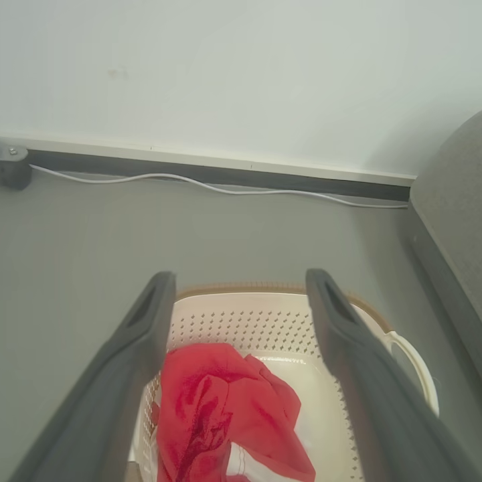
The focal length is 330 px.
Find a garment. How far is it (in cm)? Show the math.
Location: (227, 404)
Opposite edges: (160, 412), (298, 412)
Size in pixels = 298 - 160 = 138 px
True size: about 17.6 cm
Distance from the camera = focal length * true size / size in pixels = 330 * 17.6 / 138 = 42.1 cm
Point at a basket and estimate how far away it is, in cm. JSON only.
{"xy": [248, 316], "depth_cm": 44.0}
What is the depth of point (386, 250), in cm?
73.2
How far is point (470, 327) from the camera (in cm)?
51.6
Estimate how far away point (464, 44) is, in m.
0.56
